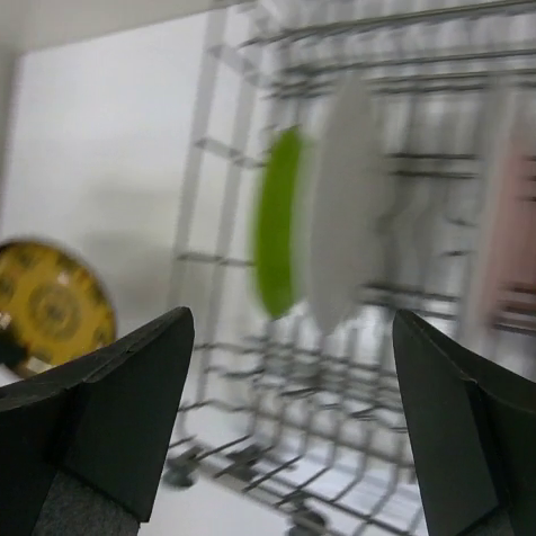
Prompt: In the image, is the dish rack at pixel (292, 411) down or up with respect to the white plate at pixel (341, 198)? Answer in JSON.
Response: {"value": "down"}

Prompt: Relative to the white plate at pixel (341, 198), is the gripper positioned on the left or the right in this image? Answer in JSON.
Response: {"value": "left"}

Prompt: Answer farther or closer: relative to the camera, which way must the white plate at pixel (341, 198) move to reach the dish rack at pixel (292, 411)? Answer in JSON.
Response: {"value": "farther"}

